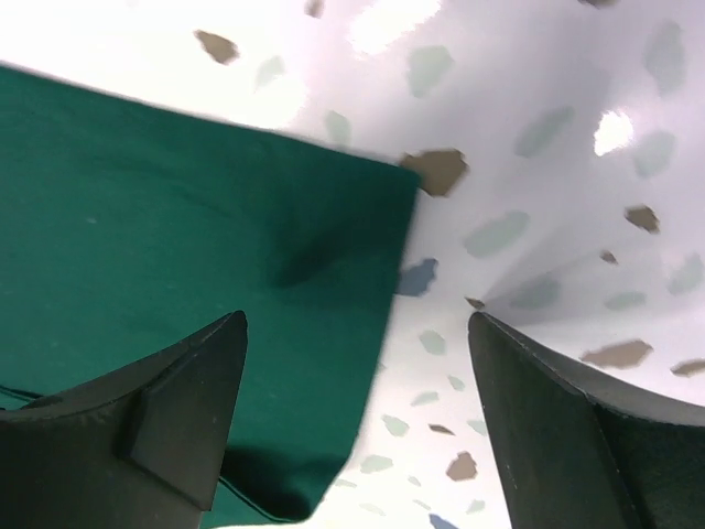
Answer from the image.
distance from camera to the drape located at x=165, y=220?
15.8 cm
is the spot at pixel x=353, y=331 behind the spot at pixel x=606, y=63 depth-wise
yes
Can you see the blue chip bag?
no
